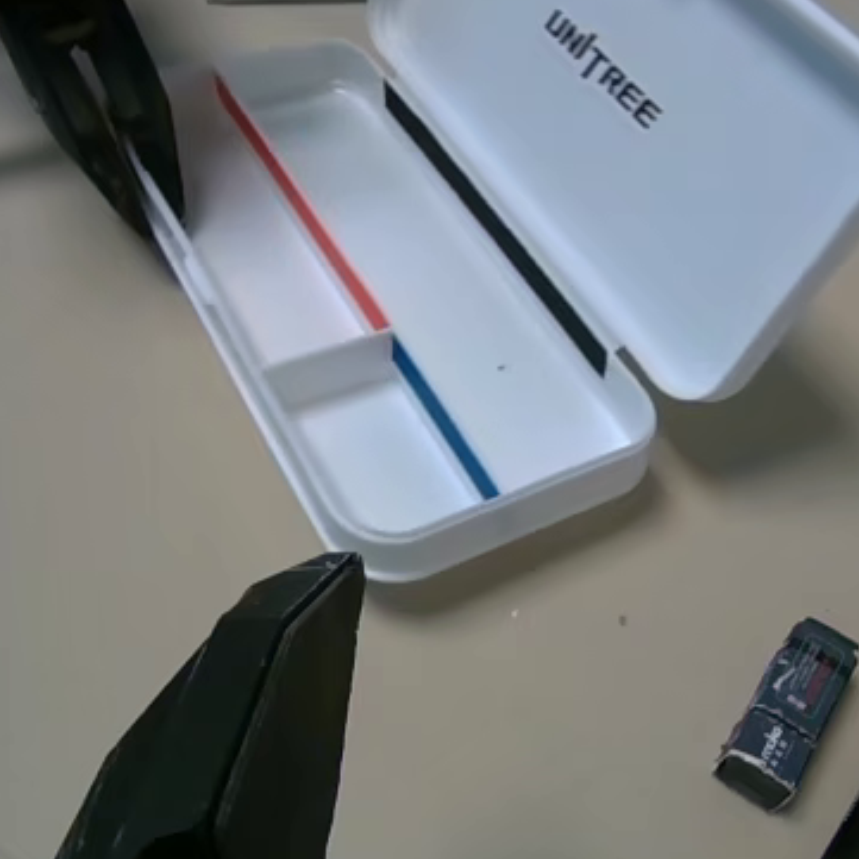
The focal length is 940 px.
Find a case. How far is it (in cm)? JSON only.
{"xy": [607, 165], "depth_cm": 23.9}
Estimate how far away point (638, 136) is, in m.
0.231
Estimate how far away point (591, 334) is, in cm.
25.2
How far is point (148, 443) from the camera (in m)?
0.246
